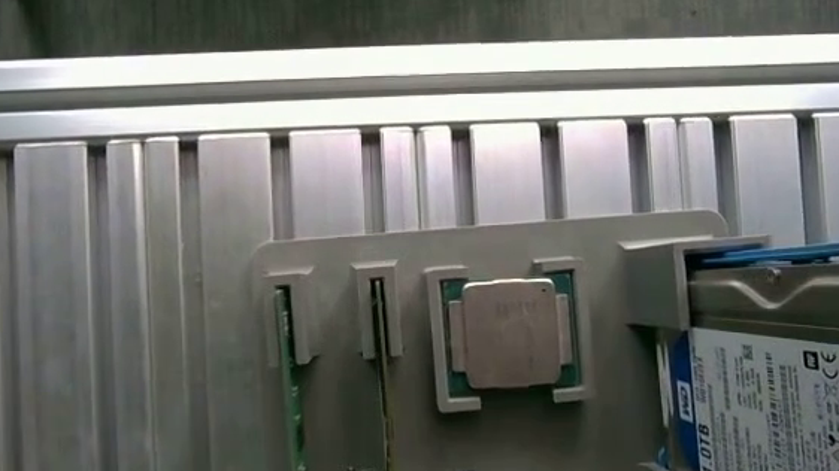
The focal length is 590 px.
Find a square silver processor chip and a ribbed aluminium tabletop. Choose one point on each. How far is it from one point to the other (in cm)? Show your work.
Square silver processor chip: at (508, 333), depth ≈ 23.6 cm
Ribbed aluminium tabletop: at (58, 352), depth ≈ 25.0 cm
Offset across the image ≈ 18.9 cm
Depth offset = 25.0 - 23.6 = 1.4 cm
Straight-line distance = √(offset across the image² + depth offset²) = √(18.9² + 1.4²) = 19.0 cm
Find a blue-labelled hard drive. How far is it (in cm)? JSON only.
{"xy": [774, 412], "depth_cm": 17.7}
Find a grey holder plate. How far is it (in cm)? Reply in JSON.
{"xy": [609, 397], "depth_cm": 25.2}
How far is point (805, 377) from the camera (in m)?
0.164
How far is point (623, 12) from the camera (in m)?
1.151
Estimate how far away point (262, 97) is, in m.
0.260
